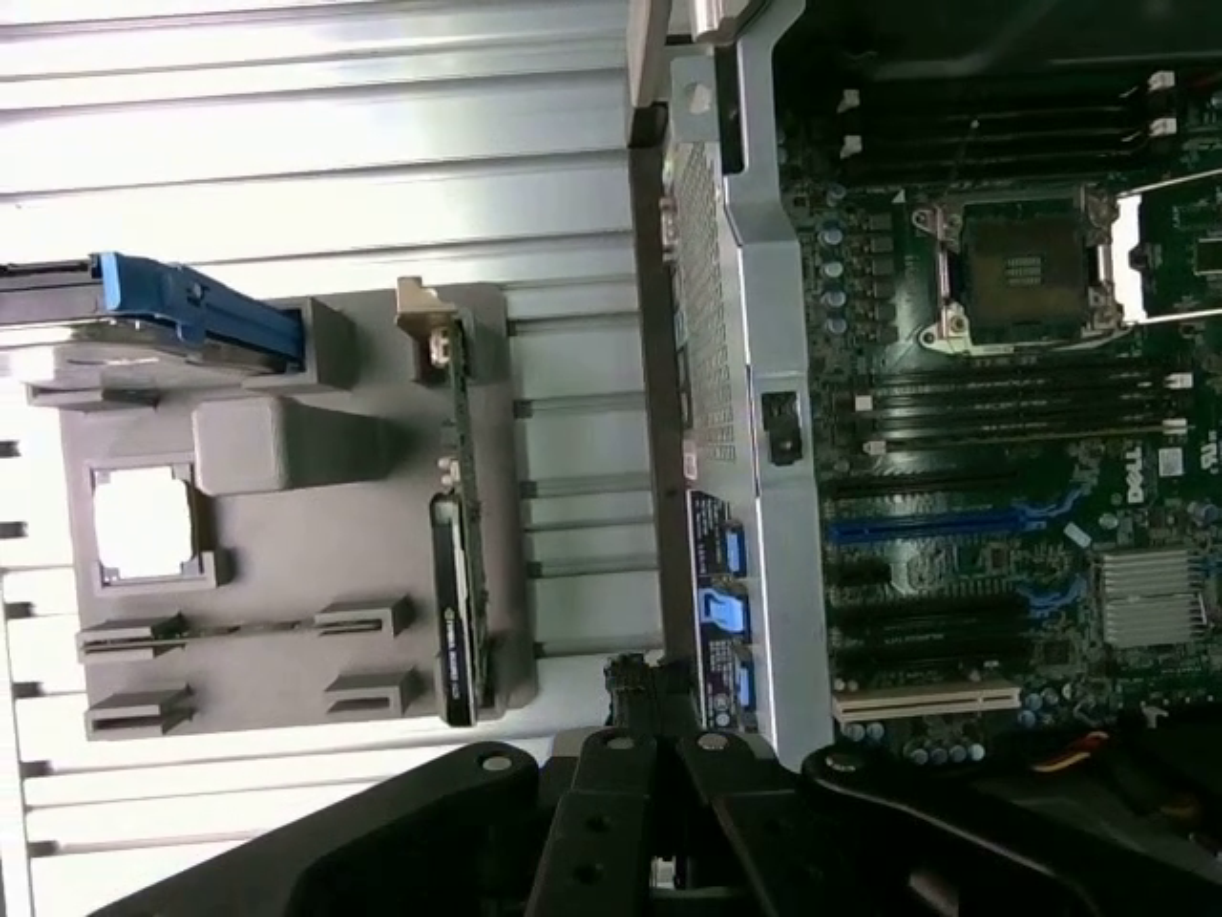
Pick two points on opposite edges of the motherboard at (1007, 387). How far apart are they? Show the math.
Actual size ≈ 31.7 cm
Opposite edges: (999, 78), (1017, 753)
Size in pixels = √((1017 − 999)² + (753 − 78)²) = 675 px
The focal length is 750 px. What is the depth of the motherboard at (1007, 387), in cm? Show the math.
Distance from the camera = focal length × actual size / size in pixels = 750 × 31.7 / 675 = 35.2 cm
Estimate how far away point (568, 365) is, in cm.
36.9
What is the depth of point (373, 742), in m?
0.375
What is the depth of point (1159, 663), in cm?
36.0
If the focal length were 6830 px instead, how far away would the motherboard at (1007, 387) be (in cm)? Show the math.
Distance from the camera = focal length × actual size / size in pixels = 6830 × 31.7 / 675 = 320.8 cm
